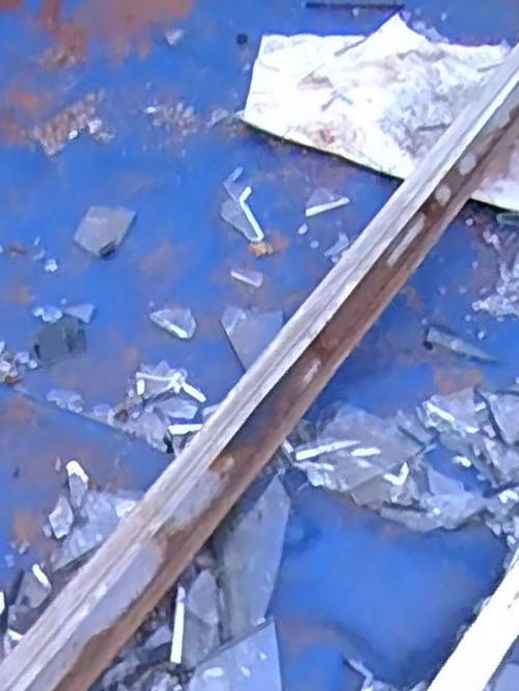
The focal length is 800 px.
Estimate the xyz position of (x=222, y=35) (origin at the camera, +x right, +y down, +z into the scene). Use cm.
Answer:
(-3.6, -30.0, 77.1)

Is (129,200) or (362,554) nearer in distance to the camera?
(362,554)

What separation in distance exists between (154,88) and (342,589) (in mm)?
471

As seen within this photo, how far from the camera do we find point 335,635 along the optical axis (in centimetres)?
45.5

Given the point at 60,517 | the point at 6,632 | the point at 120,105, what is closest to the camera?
the point at 6,632

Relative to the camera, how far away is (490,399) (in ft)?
1.818

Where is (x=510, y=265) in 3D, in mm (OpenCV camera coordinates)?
(187, -61, 626)

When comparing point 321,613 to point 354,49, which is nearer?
point 321,613

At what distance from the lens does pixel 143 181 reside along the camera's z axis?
0.659 metres

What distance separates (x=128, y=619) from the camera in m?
0.433

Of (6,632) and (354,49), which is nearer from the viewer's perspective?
(6,632)

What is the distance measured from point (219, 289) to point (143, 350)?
7.5 centimetres

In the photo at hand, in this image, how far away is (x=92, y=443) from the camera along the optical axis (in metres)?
0.516

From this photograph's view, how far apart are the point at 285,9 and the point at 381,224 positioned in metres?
0.346

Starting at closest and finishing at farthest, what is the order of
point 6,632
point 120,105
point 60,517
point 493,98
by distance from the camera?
point 6,632 < point 60,517 < point 493,98 < point 120,105

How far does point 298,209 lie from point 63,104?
0.778 ft

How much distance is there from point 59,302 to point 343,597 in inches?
11.35

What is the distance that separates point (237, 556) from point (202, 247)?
245 millimetres

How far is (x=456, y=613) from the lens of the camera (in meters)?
0.462

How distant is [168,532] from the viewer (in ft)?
1.493

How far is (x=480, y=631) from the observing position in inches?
16.70

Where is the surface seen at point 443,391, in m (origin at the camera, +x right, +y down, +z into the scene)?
(0.122, 0.030, 0.554)

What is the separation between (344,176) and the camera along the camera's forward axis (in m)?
0.663
